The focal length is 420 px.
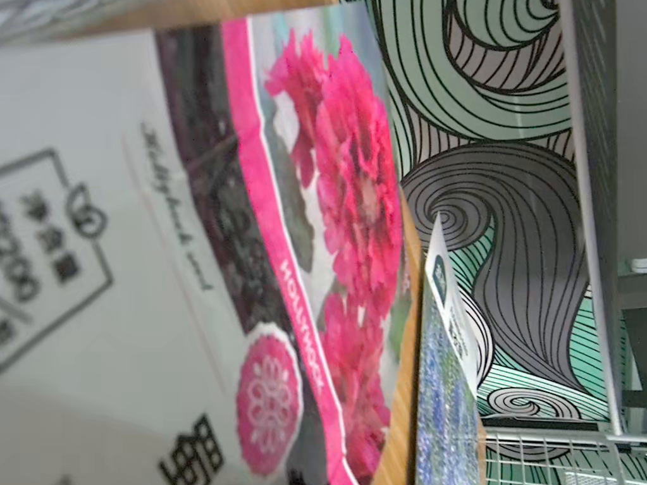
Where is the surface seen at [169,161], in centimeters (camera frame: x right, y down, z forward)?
(-2.6, -1.2, 6.7)

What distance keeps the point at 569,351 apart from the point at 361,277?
56.2 centimetres

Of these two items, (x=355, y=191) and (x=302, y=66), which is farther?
(x=355, y=191)

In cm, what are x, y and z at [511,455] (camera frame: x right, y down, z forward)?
(29.0, 32.3, 74.0)

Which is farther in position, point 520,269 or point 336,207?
point 520,269

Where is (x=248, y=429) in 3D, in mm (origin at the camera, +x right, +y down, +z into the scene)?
(-14, 33, 76)

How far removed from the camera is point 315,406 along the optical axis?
10.1 centimetres

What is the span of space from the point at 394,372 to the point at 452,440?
8.1 cm

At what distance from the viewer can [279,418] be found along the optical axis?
0.282 feet

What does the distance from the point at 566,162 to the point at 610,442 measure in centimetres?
47.9

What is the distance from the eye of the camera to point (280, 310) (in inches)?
3.71

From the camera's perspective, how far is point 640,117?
21.4 centimetres

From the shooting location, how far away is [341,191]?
5.38 inches

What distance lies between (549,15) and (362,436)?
32.3 cm

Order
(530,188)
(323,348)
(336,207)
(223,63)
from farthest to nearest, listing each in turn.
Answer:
(530,188) → (336,207) → (323,348) → (223,63)

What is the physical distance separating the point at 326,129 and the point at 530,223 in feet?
1.293

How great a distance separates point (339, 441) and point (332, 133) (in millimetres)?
84

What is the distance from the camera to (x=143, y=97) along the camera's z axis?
0.210 ft

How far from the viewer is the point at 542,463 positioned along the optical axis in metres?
0.724

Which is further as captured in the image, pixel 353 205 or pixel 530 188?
pixel 530 188

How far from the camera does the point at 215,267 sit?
0.075 metres

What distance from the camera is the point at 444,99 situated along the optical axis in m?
0.396

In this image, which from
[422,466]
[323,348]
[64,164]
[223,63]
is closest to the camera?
[64,164]
